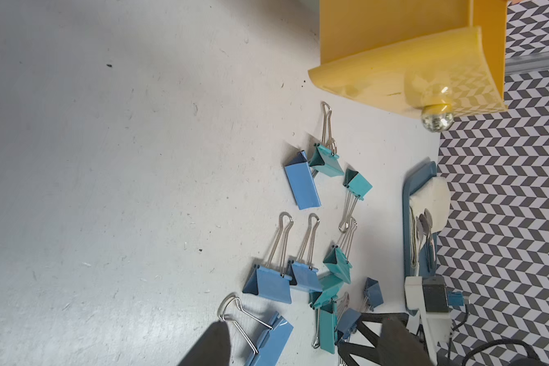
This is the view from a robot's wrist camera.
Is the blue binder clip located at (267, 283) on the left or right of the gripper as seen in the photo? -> Left.
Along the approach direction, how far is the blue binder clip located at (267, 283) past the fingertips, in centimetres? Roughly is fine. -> 12 cm.
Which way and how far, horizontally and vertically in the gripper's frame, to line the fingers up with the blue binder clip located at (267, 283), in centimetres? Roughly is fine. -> Left by 2 cm and down by 12 cm.
